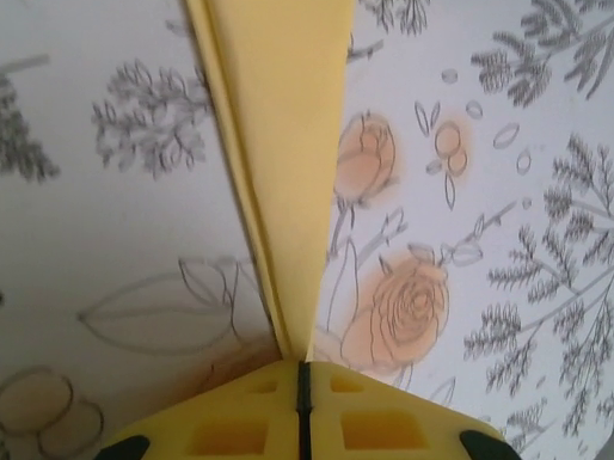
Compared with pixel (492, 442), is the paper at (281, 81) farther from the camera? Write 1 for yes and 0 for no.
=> 1
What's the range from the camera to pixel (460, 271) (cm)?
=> About 12.1 centimeters.
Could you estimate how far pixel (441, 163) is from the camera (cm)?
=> About 11.1 centimeters.
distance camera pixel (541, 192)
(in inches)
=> About 5.4 inches.
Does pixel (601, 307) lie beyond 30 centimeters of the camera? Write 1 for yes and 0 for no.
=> 0
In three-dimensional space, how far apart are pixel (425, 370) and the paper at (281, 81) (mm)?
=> About 80 millimeters.
